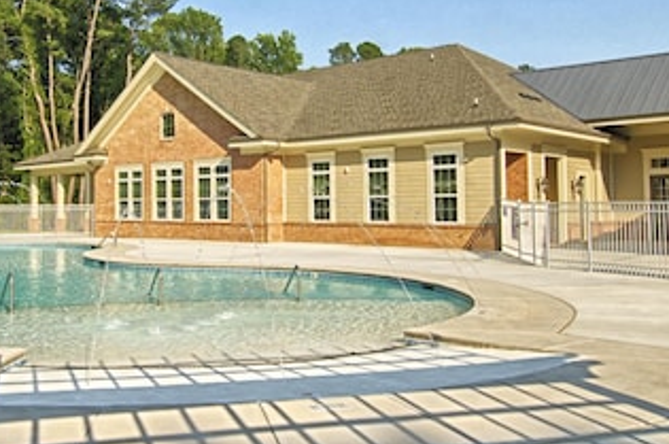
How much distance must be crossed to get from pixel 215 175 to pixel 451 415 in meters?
21.2

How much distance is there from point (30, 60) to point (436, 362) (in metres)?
41.8

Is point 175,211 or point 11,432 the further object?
point 175,211

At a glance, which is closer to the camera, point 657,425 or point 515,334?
point 657,425

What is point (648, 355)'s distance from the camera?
785cm

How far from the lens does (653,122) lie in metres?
24.3

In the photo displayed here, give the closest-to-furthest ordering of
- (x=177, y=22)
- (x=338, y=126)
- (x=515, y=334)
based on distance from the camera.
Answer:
(x=515, y=334) < (x=338, y=126) < (x=177, y=22)

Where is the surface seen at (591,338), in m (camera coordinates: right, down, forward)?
(2.65, 1.21, 8.74)

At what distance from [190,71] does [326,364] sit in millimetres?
20933

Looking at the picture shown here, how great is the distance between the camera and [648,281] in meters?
14.6

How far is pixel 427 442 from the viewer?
16.4ft

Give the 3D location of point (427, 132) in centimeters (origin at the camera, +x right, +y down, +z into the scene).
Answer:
(249, -249, 2164)

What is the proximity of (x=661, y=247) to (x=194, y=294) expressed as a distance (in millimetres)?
9040

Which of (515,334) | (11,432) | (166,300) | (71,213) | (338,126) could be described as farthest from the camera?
(71,213)

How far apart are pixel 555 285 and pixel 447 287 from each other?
6.12ft

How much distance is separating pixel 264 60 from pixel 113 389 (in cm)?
5432

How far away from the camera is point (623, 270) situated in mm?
16048

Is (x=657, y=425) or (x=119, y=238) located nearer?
(x=657, y=425)

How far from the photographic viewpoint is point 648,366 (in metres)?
7.36

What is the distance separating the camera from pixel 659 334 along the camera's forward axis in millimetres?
9140

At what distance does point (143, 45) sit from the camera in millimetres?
48319

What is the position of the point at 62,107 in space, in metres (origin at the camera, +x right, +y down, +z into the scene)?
(-17.37, -7.32, 46.63)

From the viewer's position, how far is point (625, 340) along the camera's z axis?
8667 millimetres
